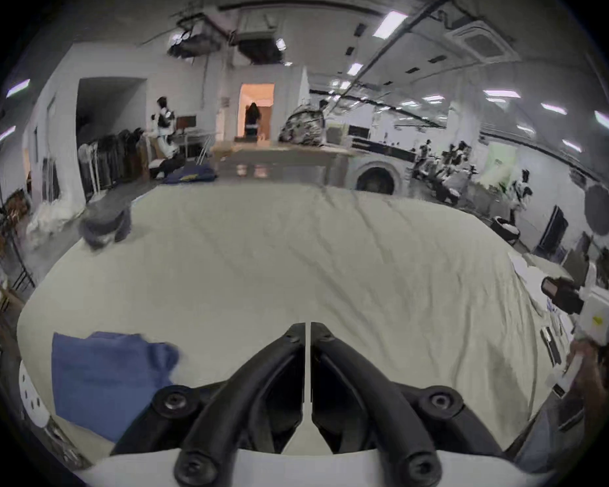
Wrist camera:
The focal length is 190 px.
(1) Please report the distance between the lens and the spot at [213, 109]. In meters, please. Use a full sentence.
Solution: The distance from the camera to the spot at [213, 109] is 4.269 meters.
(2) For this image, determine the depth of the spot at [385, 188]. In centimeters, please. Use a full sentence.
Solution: From where the picture was taken, the spot at [385, 188] is about 148.0 centimeters away.
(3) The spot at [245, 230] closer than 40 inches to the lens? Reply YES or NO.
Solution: YES.
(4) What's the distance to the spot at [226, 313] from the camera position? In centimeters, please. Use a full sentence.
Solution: The spot at [226, 313] appears at a camera distance of 26.3 centimeters.
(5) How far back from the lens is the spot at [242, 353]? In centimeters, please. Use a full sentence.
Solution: From the lens, the spot at [242, 353] is about 21.5 centimeters away.
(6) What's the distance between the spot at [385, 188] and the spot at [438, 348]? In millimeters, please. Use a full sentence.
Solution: The real-world distance between the spot at [385, 188] and the spot at [438, 348] is approximately 1480 millimeters.
